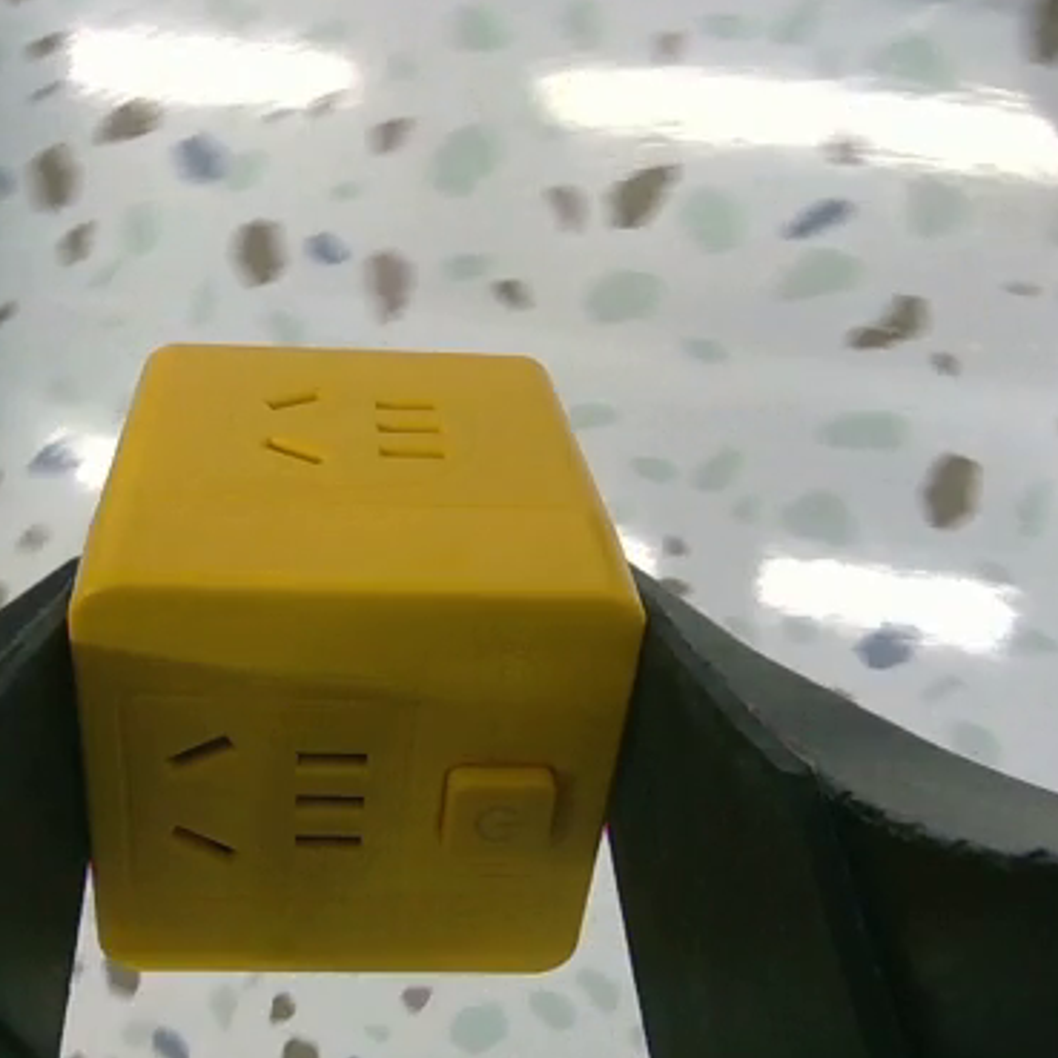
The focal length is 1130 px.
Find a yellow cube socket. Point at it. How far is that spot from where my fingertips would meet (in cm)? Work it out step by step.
Where the fingertips would meet: pixel (353, 586), depth ≈ 14.9 cm
Yellow cube socket: pixel (356, 620), depth ≈ 11.1 cm
Forward = object depth - fingertip depth = 11.1 - 14.9 = -3.8 cm
Right of the fingertips ≈ 0.1 cm
Down from the fingertips ≈ -0.1 cm
Total distance = √(forward² + right² + down²) = √((-3.8)² + 0.1² + (-0.1)²) = 3.8 cm
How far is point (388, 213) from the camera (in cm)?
32.4
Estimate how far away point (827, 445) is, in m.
0.305
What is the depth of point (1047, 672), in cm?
30.0
